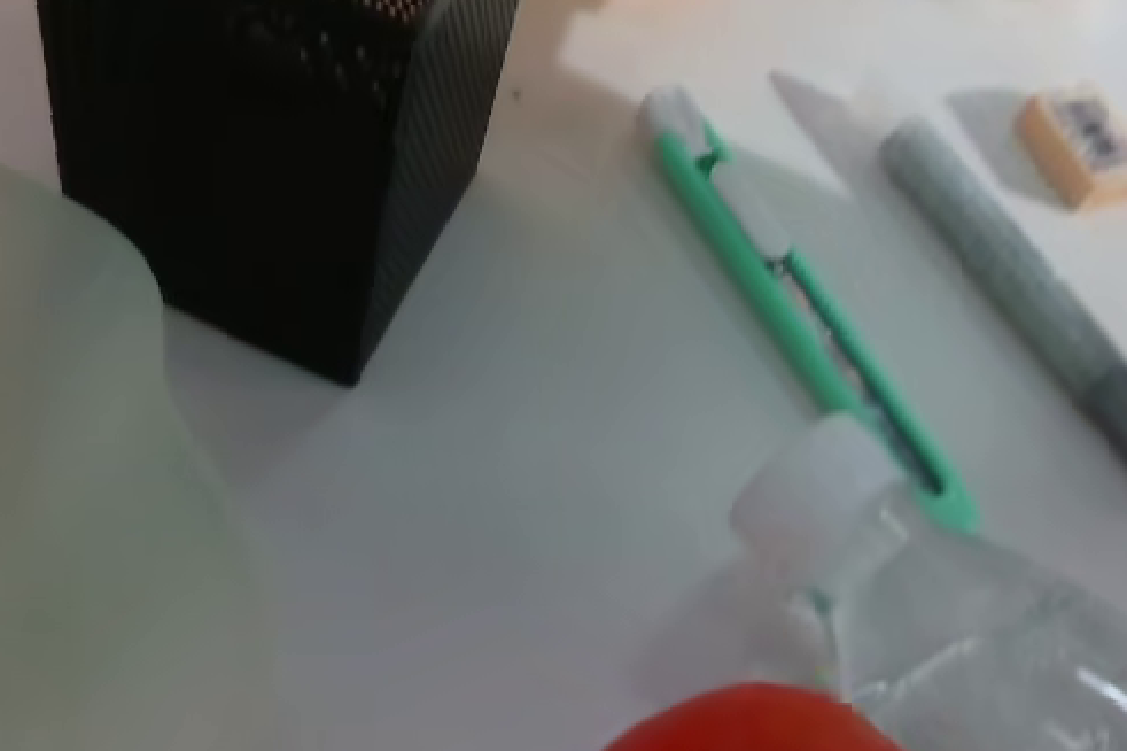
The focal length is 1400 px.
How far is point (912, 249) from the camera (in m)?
0.358
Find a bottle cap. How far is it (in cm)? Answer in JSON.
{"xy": [809, 499], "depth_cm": 26.4}
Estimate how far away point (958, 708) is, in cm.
24.6
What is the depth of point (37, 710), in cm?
24.6
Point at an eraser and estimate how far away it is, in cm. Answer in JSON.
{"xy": [1096, 161], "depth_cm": 36.9}
